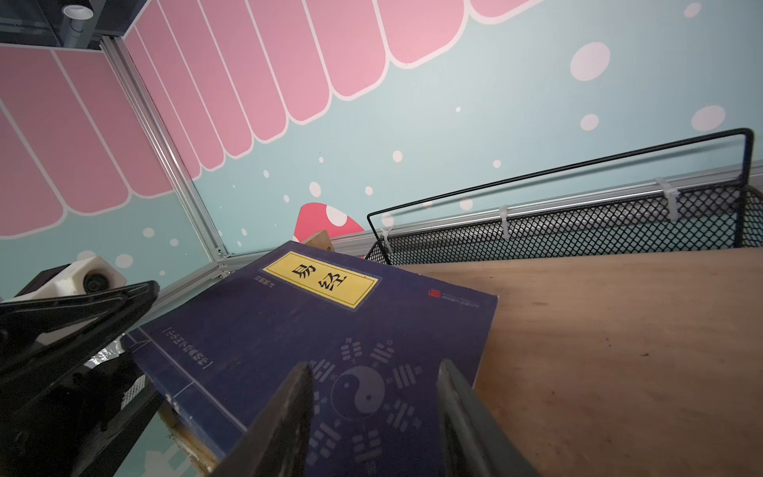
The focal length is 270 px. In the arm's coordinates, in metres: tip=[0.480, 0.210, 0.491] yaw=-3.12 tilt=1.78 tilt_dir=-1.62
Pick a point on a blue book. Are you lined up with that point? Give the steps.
Blue book: at (345, 313)
Spot straight below the gripper: (401, 462)
Error right in the picture ≈ -0.021 m
Error up in the picture ≈ 0.076 m
Picture right, in the arm's axes = (cos(yaw), sin(yaw)) = (cos(-3.12), sin(-3.12)) = (-1.000, -0.022)
Picture up, in the arm's axes = (-sin(yaw), cos(yaw)) = (0.022, -1.000)
Move = error right * picture right + error up * picture up = -0.021 * (-1.000, -0.022) + 0.076 * (0.022, -1.000) = (0.023, -0.076) m
Target = tip + move = (0.480, 0.210) + (0.023, -0.076) = (0.503, 0.134) m
Distance to move = sqrt(0.023^2 + (-0.076)^2) = 0.079 m
Lined up (within 0.02 m)? 0.079 >= 0.02, so no
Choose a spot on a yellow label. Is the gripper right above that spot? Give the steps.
Yellow label: at (343, 285)
Spot straight below the gripper: (401, 462)
Error right in the picture ≈ -0.024 m
Error up in the picture ≈ 0.102 m
Picture right, in the arm's axes = (cos(yaw), sin(yaw)) = (cos(-3.12), sin(-3.12)) = (-1.000, -0.022)
Picture up, in the arm's axes = (-sin(yaw), cos(yaw)) = (0.022, -1.000)
Move = error right * picture right + error up * picture up = -0.024 * (-1.000, -0.022) + 0.102 * (0.022, -1.000) = (0.026, -0.101) m
Target = tip + move = (0.480, 0.210) + (0.026, -0.101) = (0.506, 0.109) m
Distance to move = sqrt(0.026^2 + (-0.101)^2) = 0.104 m
Lined up (within 0.02 m)? 0.104 >= 0.02, so no
